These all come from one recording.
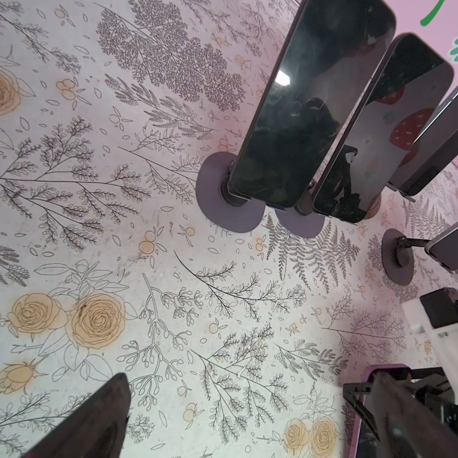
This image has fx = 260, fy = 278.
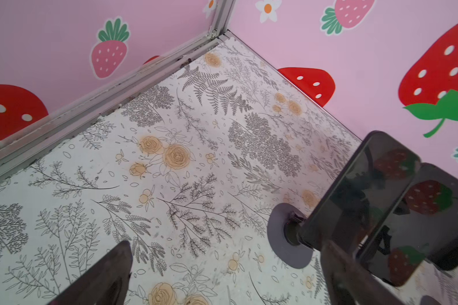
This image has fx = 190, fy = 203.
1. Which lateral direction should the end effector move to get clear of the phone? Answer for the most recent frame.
Left
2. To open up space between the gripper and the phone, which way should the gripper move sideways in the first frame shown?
Left
